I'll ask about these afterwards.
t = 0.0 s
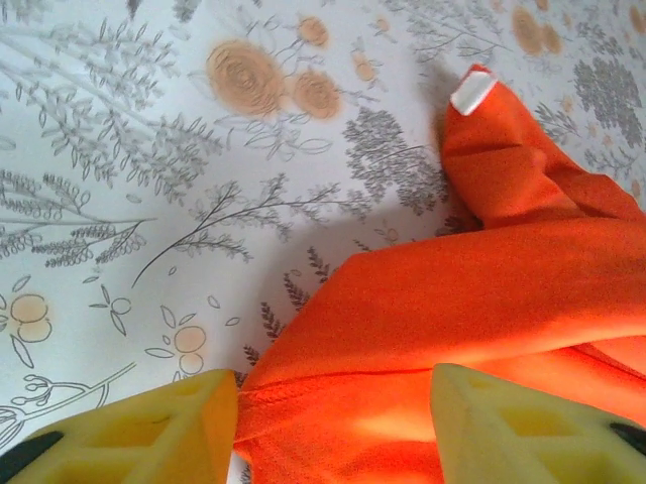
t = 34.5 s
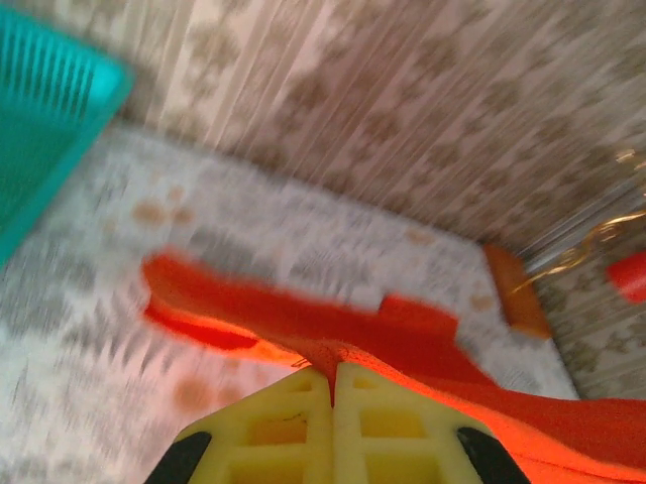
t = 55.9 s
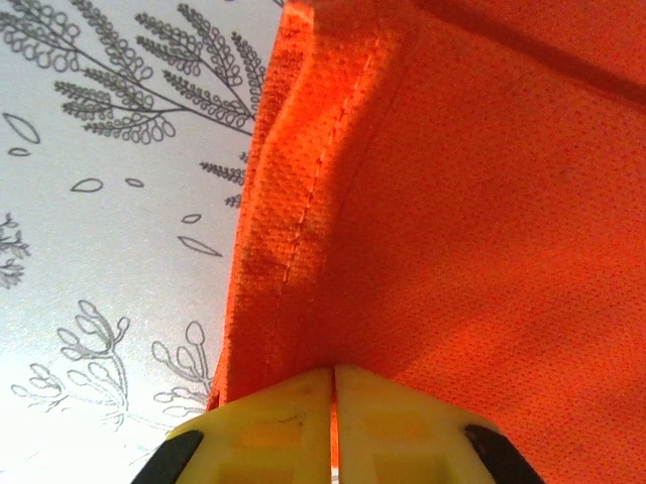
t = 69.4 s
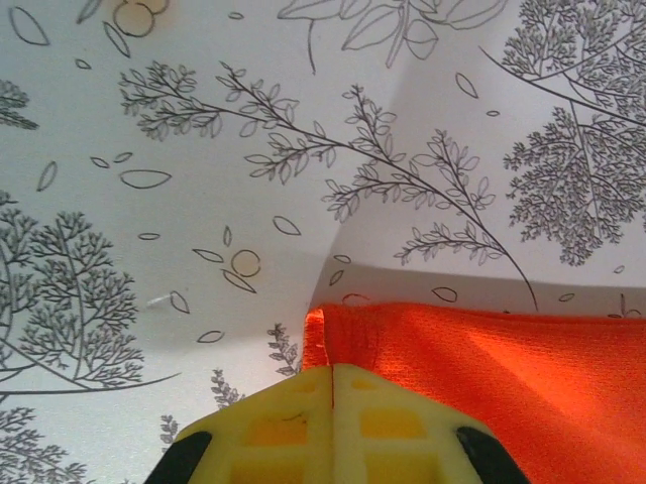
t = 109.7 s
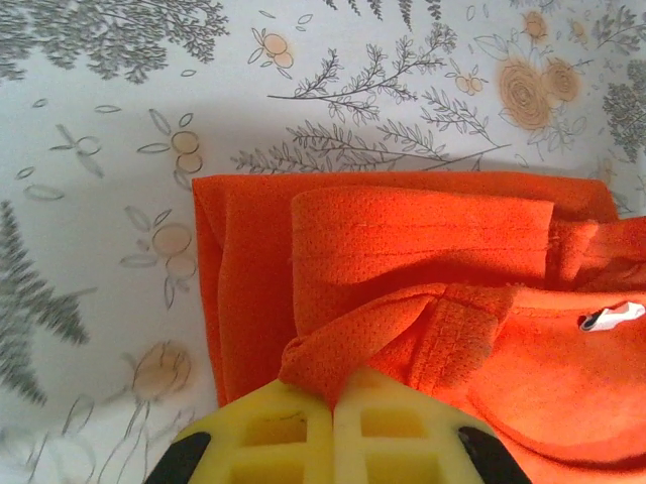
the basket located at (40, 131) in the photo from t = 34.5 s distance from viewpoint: 49 centimeters
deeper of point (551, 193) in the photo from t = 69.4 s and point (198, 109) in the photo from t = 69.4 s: point (551, 193) in the photo from t = 69.4 s
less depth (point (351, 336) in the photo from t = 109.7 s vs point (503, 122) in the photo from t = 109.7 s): point (351, 336) in the photo from t = 109.7 s
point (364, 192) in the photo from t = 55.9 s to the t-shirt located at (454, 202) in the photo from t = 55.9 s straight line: 2 centimeters
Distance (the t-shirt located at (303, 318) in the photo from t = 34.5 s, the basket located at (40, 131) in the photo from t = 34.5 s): 41 centimeters
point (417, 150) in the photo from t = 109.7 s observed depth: 19 centimeters
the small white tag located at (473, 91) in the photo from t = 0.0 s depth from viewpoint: 24 centimeters
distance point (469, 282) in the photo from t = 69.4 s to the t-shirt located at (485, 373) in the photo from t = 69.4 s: 3 centimeters
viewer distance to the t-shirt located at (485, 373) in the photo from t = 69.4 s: 12 centimeters
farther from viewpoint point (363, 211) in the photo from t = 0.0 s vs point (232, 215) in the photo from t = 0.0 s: point (363, 211) in the photo from t = 0.0 s
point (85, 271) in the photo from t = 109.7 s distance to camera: 13 centimeters
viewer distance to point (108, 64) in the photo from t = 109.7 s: 14 centimeters
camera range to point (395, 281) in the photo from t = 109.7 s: 10 centimeters
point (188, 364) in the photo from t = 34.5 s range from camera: 43 centimeters
